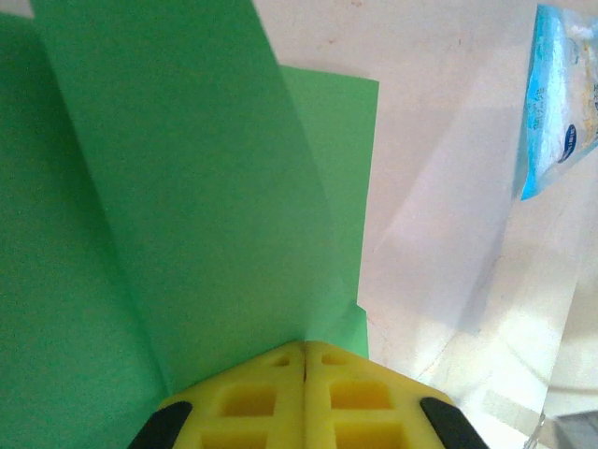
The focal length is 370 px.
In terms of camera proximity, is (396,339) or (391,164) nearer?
(391,164)

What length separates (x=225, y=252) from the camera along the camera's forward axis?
0.072m

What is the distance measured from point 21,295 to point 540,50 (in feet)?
0.724

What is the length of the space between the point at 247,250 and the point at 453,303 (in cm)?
12.8

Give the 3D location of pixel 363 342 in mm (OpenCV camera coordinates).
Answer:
(20, 38, 116)

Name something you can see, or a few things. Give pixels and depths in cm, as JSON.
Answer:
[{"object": "paper", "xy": [187, 187], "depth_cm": 6.3}]

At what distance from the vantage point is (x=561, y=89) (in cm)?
19.4

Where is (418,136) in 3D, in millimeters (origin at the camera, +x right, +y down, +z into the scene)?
(37, -27, 114)

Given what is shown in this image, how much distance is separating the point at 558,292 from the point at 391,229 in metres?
0.389

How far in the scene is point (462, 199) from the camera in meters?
0.150

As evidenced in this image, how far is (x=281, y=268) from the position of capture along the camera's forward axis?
84 millimetres

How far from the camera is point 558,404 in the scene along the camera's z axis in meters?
0.579

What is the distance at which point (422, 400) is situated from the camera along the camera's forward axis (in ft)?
0.206

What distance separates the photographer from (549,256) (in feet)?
1.046

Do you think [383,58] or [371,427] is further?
[383,58]

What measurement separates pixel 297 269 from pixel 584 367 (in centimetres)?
67.5

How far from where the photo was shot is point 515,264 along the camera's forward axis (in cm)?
23.6

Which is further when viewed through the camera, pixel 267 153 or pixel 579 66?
pixel 579 66
